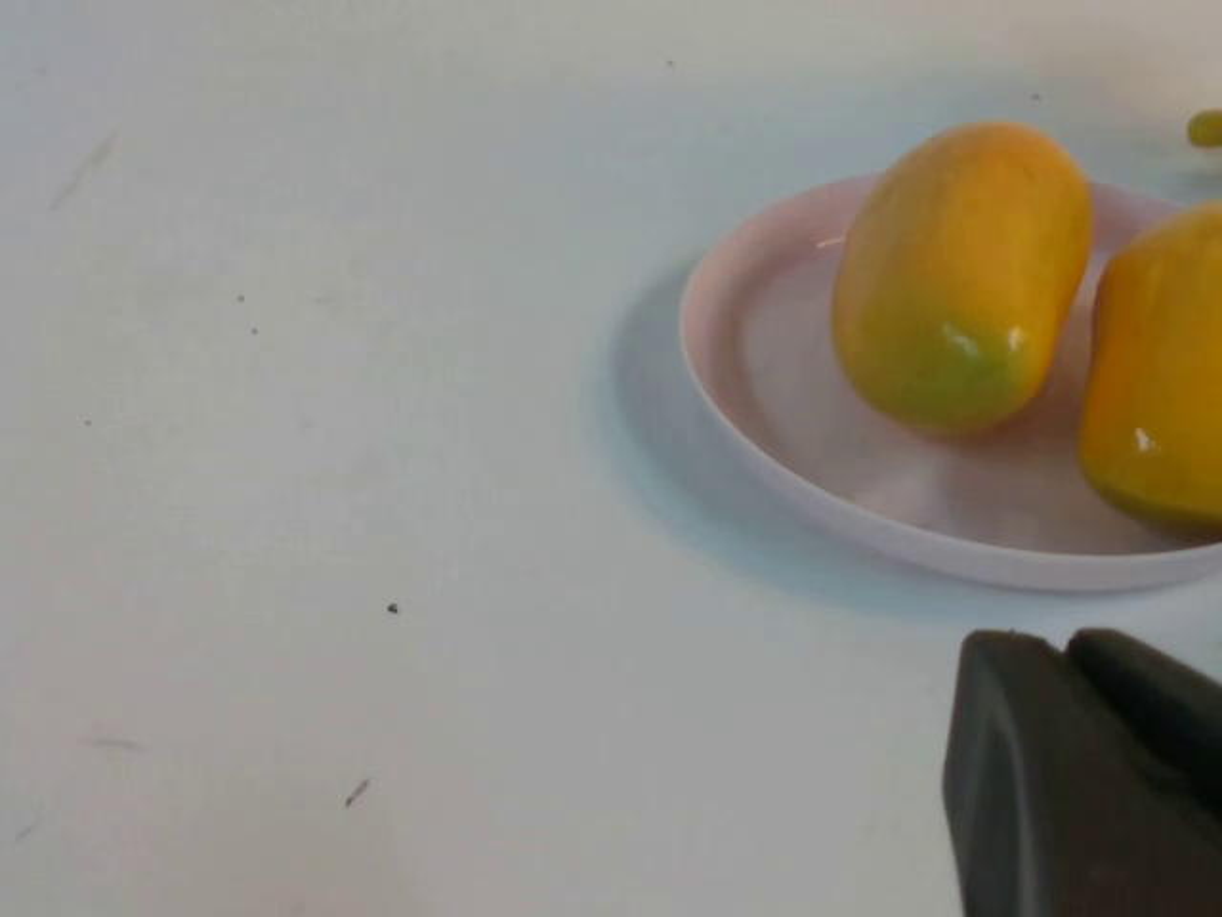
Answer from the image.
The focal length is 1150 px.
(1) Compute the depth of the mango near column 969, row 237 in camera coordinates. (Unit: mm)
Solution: approx. 289 mm
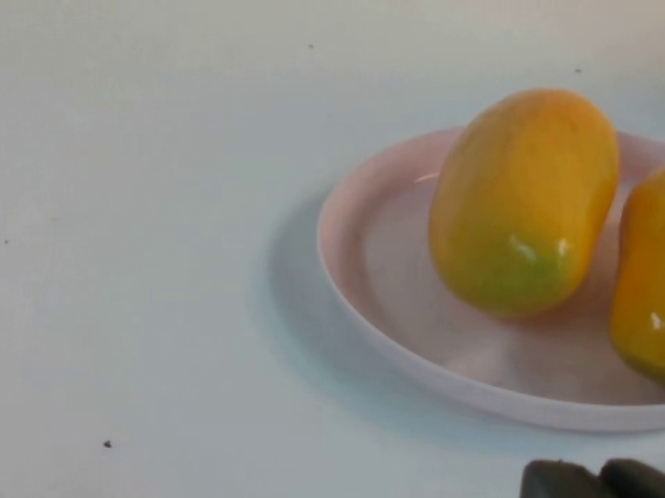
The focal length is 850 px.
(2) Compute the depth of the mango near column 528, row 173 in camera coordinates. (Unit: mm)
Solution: approx. 289 mm
